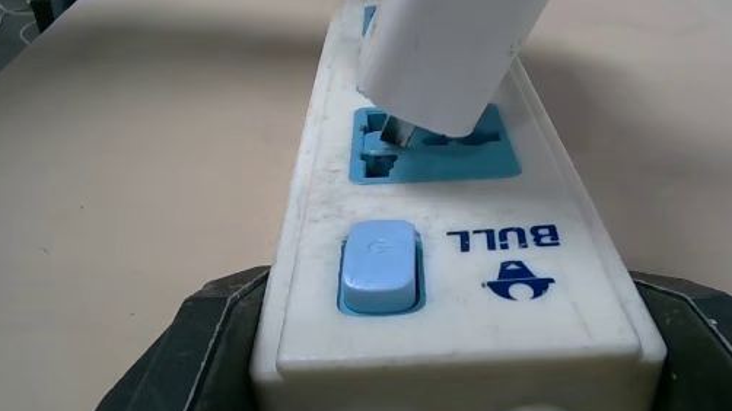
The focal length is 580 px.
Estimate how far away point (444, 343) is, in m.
0.074
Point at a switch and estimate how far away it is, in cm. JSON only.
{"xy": [379, 267], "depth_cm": 8.1}
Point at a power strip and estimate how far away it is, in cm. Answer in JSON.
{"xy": [449, 277], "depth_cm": 8.4}
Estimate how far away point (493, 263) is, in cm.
8.6
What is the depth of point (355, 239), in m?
0.086
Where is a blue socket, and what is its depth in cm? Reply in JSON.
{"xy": [435, 150], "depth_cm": 11.2}
